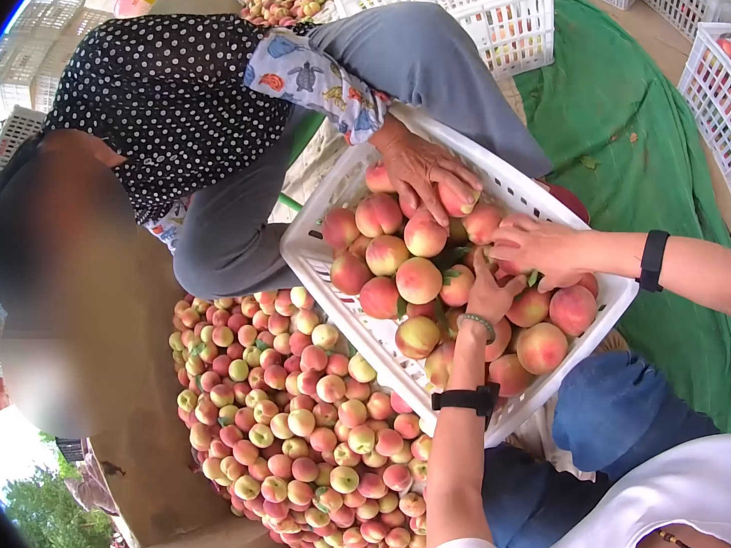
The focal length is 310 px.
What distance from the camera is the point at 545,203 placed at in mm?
364

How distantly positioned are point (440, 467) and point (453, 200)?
366 millimetres

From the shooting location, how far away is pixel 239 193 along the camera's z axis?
1.645ft

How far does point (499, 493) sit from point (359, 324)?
1.079 ft

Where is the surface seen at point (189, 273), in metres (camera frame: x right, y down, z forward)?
(-0.272, -0.001, 0.413)

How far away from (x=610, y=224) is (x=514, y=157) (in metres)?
0.336

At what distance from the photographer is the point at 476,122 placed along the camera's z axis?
0.390 metres

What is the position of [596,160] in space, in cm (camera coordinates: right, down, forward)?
(55.4, -28.2, 55.0)

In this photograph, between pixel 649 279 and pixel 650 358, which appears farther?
pixel 650 358

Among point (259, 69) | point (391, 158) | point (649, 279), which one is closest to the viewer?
point (649, 279)

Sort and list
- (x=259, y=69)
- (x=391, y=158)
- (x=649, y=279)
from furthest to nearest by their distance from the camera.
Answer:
(x=391, y=158) > (x=259, y=69) > (x=649, y=279)

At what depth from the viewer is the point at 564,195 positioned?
57.1cm

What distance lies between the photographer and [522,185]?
1.245 feet

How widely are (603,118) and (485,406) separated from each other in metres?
0.770

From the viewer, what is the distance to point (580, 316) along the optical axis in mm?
345

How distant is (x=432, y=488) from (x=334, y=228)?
1.475 feet

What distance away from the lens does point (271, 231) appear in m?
0.565

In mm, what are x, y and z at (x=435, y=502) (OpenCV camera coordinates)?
(62, 230, 238)

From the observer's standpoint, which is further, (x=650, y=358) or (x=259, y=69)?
(x=650, y=358)

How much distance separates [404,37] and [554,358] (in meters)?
0.452

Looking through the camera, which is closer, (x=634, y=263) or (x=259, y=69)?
(x=634, y=263)

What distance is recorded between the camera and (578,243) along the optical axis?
0.275 m

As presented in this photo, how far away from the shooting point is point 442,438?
284 mm
